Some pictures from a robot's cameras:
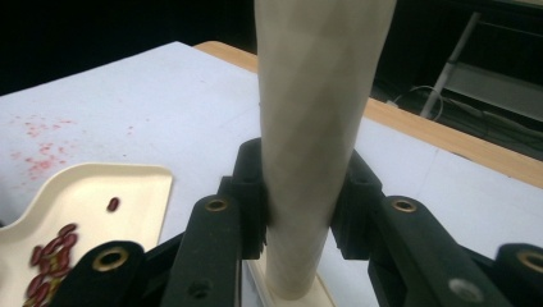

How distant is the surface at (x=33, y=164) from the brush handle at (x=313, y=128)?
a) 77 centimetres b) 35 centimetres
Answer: b)
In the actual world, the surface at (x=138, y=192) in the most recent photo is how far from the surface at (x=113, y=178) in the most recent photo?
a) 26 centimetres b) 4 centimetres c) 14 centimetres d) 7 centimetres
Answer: b)
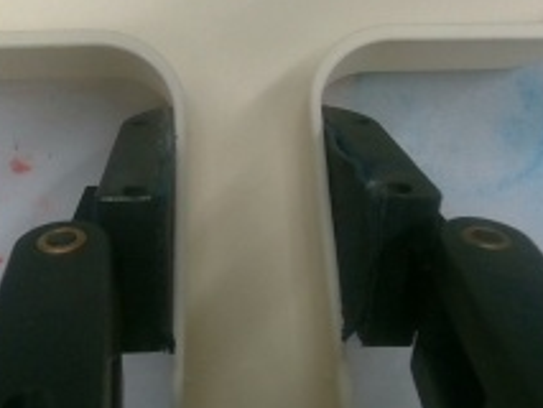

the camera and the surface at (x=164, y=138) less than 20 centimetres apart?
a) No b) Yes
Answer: b)
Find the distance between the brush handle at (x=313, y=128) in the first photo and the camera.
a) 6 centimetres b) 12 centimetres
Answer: a)
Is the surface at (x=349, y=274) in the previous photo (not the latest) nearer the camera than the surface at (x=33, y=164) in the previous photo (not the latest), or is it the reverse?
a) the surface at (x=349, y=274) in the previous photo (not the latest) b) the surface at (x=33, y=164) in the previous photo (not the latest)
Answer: a)
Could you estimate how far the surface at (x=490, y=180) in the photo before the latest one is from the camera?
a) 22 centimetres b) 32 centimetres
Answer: b)
